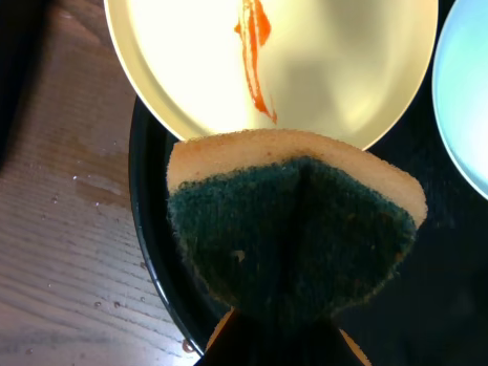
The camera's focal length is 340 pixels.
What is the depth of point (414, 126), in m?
0.224
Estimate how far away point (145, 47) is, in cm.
19.7
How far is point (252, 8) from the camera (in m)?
0.198
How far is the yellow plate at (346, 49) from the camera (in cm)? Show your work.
Actual size ≈ 17.3 cm
Edge pixels: (126, 71), (425, 71)
Size in pixels = 425 − 126 = 299 px
Depth = focal length × actual size / size in pixels = 340 × 17.3 / 299 = 19.7 cm
